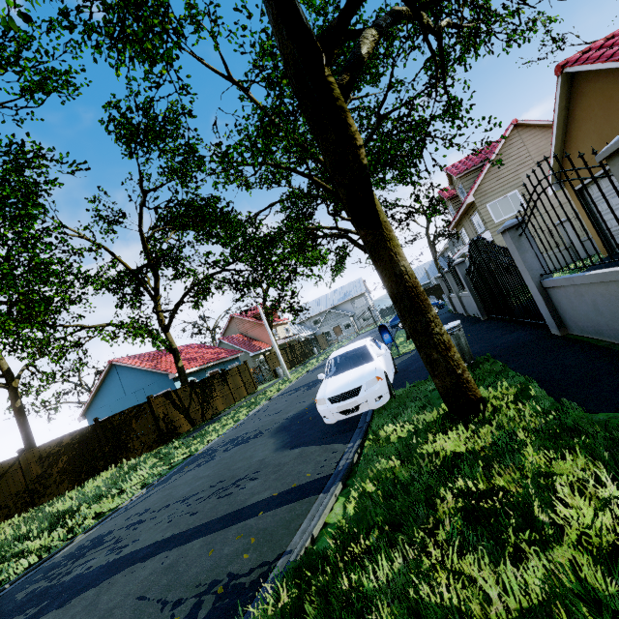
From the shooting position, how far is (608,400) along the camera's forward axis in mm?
3461

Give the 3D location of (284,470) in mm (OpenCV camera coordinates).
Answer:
(-458, 2992, 5750)

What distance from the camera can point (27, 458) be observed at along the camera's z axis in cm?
1360

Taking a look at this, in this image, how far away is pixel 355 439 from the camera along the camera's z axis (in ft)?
19.1

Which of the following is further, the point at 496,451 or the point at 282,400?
the point at 282,400

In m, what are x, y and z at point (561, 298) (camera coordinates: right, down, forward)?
(4.67, -0.21, 5.73)

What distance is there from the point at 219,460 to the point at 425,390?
587cm

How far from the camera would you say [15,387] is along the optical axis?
1661 cm

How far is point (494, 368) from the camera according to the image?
5.73 meters

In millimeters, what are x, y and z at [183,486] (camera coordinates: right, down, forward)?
(-3078, 4328, 7547)

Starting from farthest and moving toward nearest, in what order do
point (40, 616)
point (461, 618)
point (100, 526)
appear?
1. point (100, 526)
2. point (40, 616)
3. point (461, 618)

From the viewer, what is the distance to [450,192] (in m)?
26.5

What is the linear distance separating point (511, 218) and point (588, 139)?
12.2 metres

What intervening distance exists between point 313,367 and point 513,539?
23628 millimetres

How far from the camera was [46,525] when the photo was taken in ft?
27.8

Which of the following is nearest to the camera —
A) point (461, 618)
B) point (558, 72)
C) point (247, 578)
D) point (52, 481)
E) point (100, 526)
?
point (461, 618)

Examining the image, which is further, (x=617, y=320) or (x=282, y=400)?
(x=282, y=400)

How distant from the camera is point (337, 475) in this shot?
15.5ft

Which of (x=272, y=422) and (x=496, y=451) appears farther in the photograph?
(x=272, y=422)

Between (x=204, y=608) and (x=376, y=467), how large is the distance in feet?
7.74

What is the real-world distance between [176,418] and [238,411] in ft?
11.0

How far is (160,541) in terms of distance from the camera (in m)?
5.03

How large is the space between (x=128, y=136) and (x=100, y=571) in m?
14.9
